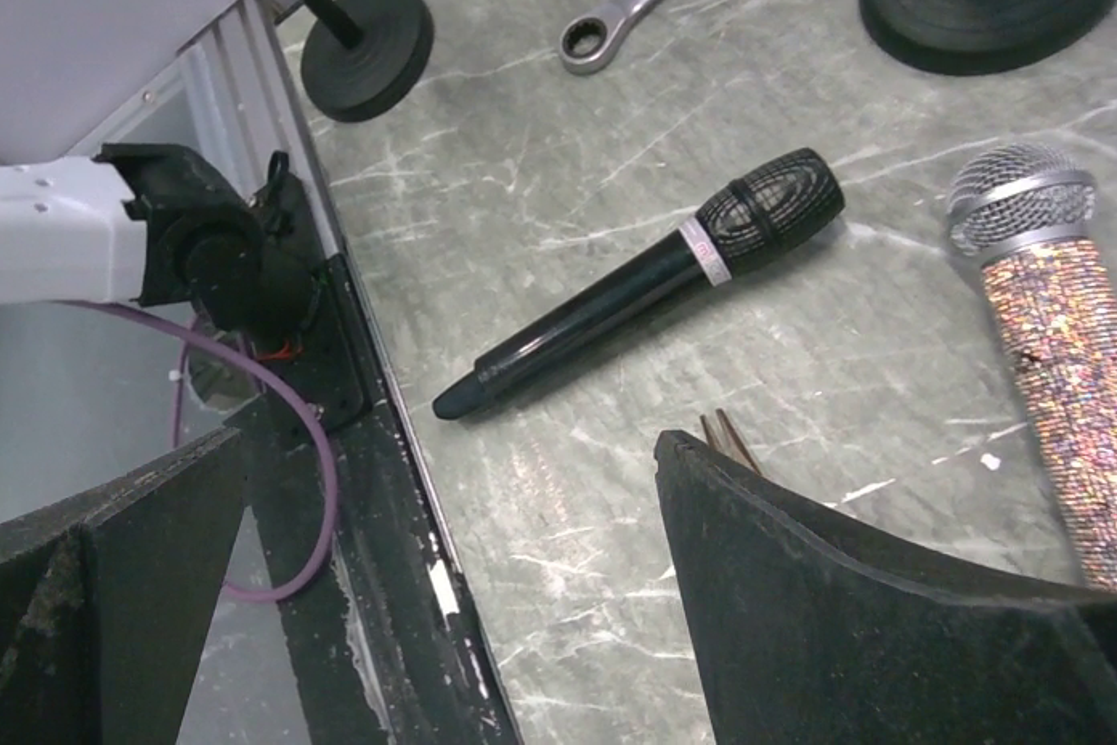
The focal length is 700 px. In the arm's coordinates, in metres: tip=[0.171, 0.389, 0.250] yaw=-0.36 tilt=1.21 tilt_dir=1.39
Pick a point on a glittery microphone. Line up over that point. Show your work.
Glittery microphone: at (1068, 329)
Spot straight below the gripper: (667, 517)
Gap right in the picture ≈ 0.166 m
Gap up in the picture ≈ 0.062 m
Picture right, in the arm's axes = (cos(yaw), sin(yaw)) = (cos(-0.36), sin(-0.36)) = (0.936, -0.352)
Picture up, in the arm's axes = (-sin(yaw), cos(yaw)) = (0.352, 0.936)
Move = gap right × picture right + gap up × picture up = 0.166 × (0.936, -0.352) + 0.062 × (0.352, 0.936) = (0.177, 0.000) m
Goal = tip + move = (0.171, 0.389) + (0.177, 0.000) = (0.348, 0.389) m
Length of the move = √(0.177² + 0.000²) = 0.177 m
Lined up before the move (within 0.02 m)? 0.177 ≥ 0.02, so no
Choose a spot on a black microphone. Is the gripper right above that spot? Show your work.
Black microphone: at (650, 281)
Spot straight below the gripper: (667, 517)
Gap right in the picture ≈ 0.006 m (as if seen from straight overhead; perspective puts the point's pixel left of the landing spot)
Gap up in the picture ≈ 0.114 m
Picture right, in the arm's axes = (cos(yaw), sin(yaw)) = (cos(-0.36), sin(-0.36)) = (0.936, -0.352)
Picture up, in the arm's axes = (-sin(yaw), cos(yaw)) = (0.352, 0.936)
Move = gap right × picture right + gap up × picture up = 0.006 × (0.936, -0.352) + 0.114 × (0.352, 0.936) = (0.046, 0.105) m
Goal = tip + move = (0.171, 0.389) + (0.046, 0.105) = (0.217, 0.494) m
Length of the move = √(0.046² + 0.105²) = 0.115 m
Lined up (within 0.02 m)? 0.115 ≥ 0.02, so no
